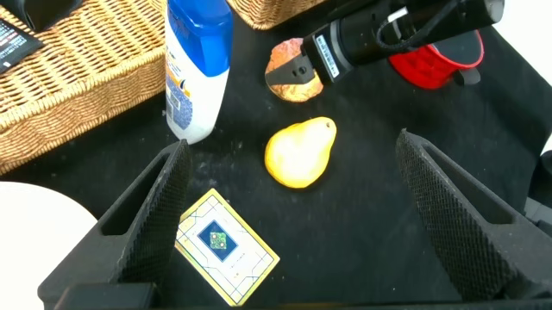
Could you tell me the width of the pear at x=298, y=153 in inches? Looks like 2.5 inches.
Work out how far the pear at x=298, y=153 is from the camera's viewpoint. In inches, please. Estimated at 11.1 inches.
